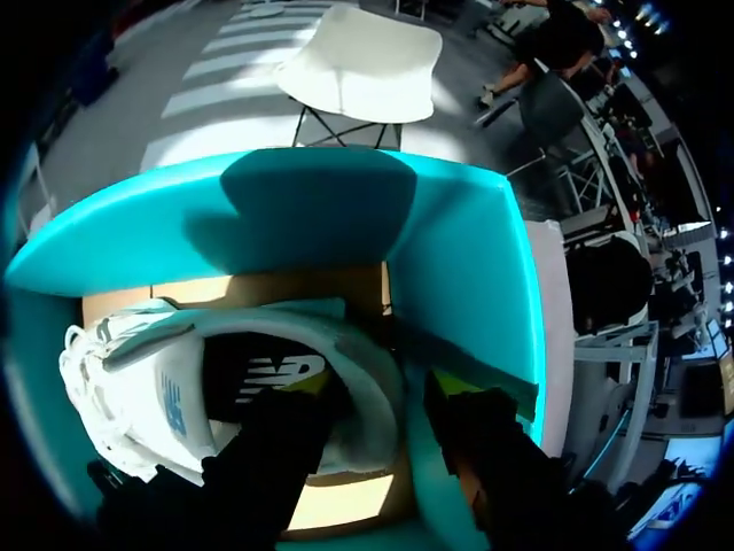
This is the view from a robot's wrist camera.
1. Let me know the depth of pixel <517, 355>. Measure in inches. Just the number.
3.1
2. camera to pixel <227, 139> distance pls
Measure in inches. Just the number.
33.9
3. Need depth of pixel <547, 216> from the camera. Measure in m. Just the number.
1.544
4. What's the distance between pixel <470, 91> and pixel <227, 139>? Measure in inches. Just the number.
75.2
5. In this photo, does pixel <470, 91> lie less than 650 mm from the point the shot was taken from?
no
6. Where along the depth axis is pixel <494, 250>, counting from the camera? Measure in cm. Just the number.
8.7
